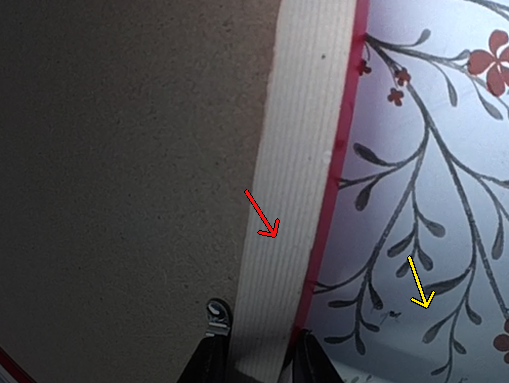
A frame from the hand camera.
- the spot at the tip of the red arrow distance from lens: 80mm.
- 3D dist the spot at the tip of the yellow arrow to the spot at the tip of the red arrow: 47mm.
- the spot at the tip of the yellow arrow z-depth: 84mm.
